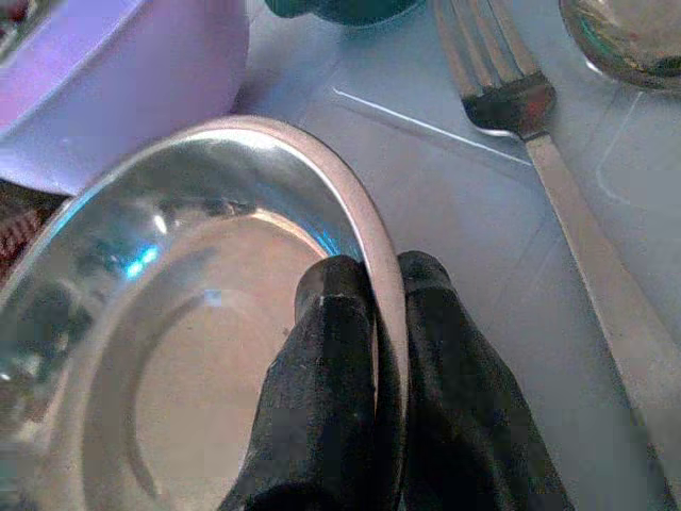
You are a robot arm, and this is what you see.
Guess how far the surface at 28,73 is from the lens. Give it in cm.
20.7 cm
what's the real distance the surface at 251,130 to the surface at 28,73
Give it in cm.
16.2 cm
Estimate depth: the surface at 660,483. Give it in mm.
74 mm
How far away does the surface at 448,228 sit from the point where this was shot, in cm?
11.7 cm
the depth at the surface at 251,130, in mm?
118 mm
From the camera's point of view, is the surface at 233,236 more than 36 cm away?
no
